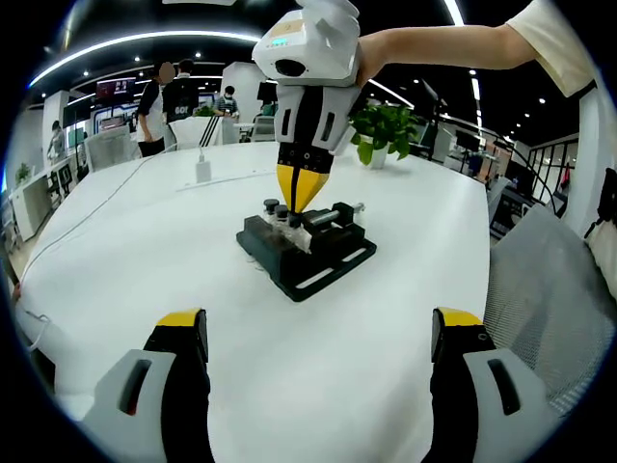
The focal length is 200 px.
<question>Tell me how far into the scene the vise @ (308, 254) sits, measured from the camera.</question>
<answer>Roughly 21.8 centimetres</answer>
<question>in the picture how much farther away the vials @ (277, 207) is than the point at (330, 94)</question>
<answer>Roughly 7.8 centimetres</answer>
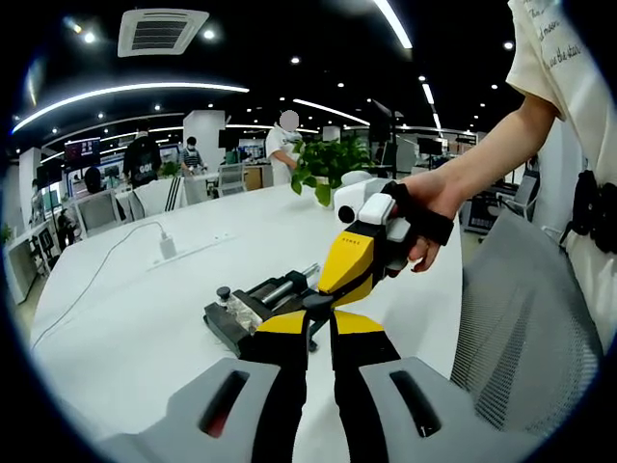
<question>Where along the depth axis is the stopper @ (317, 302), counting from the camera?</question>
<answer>Roughly 11.6 centimetres</answer>
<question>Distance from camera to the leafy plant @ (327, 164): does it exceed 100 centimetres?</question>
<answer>No</answer>
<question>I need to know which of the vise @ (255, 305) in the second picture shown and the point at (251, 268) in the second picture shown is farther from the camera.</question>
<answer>The point at (251, 268) in the second picture shown</answer>
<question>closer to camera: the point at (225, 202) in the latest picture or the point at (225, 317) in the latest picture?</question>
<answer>The point at (225, 317) in the latest picture</answer>
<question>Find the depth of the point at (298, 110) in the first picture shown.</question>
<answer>Roughly 16.1 centimetres</answer>
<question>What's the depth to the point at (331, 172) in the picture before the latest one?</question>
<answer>Roughly 63.1 centimetres</answer>
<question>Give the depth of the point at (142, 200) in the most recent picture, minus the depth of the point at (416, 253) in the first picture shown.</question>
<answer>48.5 centimetres</answer>
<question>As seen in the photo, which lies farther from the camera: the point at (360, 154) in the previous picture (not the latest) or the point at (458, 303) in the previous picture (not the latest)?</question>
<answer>The point at (360, 154) in the previous picture (not the latest)</answer>
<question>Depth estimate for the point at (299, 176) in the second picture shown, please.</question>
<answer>Roughly 79.4 centimetres</answer>
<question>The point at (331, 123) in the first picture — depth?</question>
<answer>Roughly 15.5 centimetres</answer>
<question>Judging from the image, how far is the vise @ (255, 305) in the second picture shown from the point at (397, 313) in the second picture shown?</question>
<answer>Roughly 19.8 centimetres</answer>
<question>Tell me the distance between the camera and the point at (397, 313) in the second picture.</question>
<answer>Roughly 26.4 centimetres</answer>
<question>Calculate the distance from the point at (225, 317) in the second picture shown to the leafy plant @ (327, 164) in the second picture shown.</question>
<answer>Roughly 66.3 centimetres</answer>
